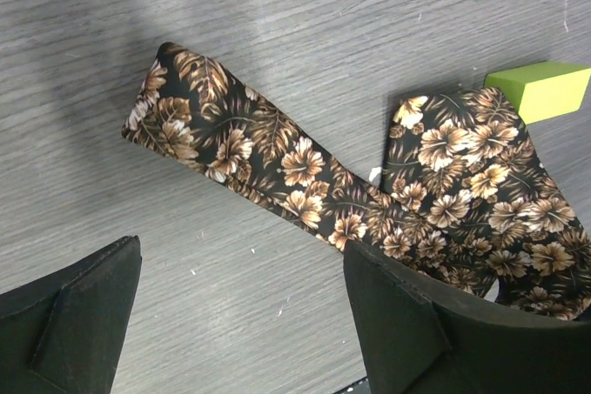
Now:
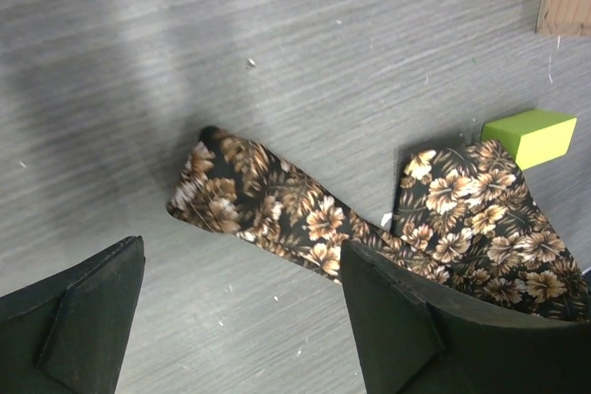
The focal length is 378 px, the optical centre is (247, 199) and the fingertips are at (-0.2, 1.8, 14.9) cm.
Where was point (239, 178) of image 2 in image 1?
[195, 99]
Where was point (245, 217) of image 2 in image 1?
[203, 144]
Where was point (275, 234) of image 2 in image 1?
[246, 174]
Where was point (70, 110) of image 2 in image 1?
[20, 21]
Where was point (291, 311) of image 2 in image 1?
[270, 267]
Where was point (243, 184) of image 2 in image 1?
[199, 105]
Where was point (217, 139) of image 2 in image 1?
[170, 53]
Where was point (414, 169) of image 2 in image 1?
[404, 116]
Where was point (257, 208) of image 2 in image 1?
[219, 137]
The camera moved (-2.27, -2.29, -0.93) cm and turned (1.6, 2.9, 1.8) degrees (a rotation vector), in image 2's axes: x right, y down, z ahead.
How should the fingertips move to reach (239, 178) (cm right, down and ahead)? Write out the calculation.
Match in image 1: (195, 99)
Lens distortion: small
With the camera's turn undone = (195, 99) rotated by (-1.6, -2.9, -1.8) degrees = (173, 111)
Parallax in y = 111 - 178 = -67 px
Pixels from centre = 111 - 199 = -88 px
Depth = (focal length × move down - pixels from centre × move ahead) / parallax = (378 × (-2.29) - (-88) × (-0.93)) / (-67) = (-865.62 - 81.84) / (-67) = -947.46 / (-67) = 14.1 cm
Right of the camera = (x - centre x) × depth / focal length = (239 - 247) × 14.1 / 378 = -0.3 cm
Down from the camera = (y - centre y) × depth / focal length = (178 - 199) × 14.1 / 378 = -0.8 cm
From the fingertips = (right, down, depth) - fingertips = (-0.3, -0.8, 14.1) - (-0.2, 1.8, 14.9) = (-0.1, -2.6, -0.8) cm
Between the fingers? no
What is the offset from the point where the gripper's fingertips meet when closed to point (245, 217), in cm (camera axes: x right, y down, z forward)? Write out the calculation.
Match in image 1: (203, 144)
Lens distortion: small
With the camera's turn undone = (203, 144) rotated by (-1.6, -2.9, -1.8) degrees = (182, 156)
Parallax in x = 182 - 245 = -63 px
Pixels from centre = 182 - 247 = -65 px
Depth = (focal length × move right - pixels from centre × move ahead) / parallax = (378 × (-2.27) - (-65) × (-0.93)) / (-63) = (-858.06 - 60.45) / (-63) = -918.51 / (-63) = 14.6 cm
Right of the camera = (x - centre x) × depth / focal length = (245 - 247) × 14.6 / 378 = -0.1 cm
Down from the camera = (y - centre y) × depth / focal length = (217 - 199) × 14.6 / 378 = 0.7 cm
From the fingertips = (right, down, depth) - fingertips = (-0.1, 0.7, 14.6) - (-0.2, 1.8, 14.9) = (0.1, -1.1, -0.3) cm
Between the fingers? maybe
